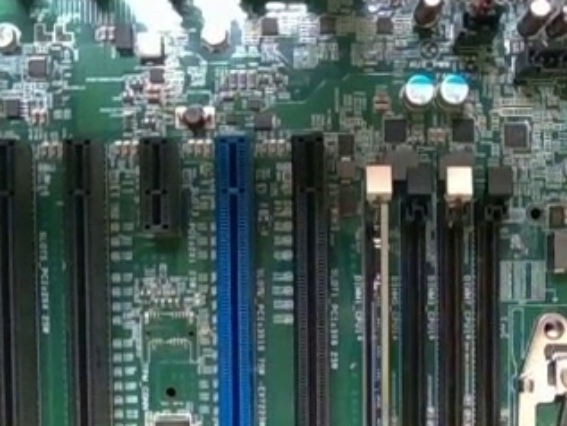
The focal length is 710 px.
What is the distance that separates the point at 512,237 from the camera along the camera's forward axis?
7.64 inches

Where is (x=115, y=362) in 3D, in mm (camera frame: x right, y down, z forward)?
(-47, 42, 198)

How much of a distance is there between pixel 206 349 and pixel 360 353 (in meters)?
0.04

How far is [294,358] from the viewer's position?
0.640 feet

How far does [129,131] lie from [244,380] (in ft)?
0.25

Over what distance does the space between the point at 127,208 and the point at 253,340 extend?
0.167ft

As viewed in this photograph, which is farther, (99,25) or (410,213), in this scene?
(99,25)

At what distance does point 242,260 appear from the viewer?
0.622ft

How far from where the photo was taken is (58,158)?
204 mm

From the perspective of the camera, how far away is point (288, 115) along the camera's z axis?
0.661ft

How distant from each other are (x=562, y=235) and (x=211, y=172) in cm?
9.8

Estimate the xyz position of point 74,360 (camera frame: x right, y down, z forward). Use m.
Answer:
(-0.058, 0.041, 0.195)

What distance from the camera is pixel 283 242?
0.650 ft

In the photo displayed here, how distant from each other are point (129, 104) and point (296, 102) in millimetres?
46

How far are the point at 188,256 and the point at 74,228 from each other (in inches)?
1.25

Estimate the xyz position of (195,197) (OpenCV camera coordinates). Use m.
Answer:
(-0.024, -0.004, 0.201)

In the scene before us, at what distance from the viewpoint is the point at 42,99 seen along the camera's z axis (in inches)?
8.10

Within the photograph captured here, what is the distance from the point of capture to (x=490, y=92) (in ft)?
0.65

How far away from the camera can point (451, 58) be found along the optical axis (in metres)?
0.20
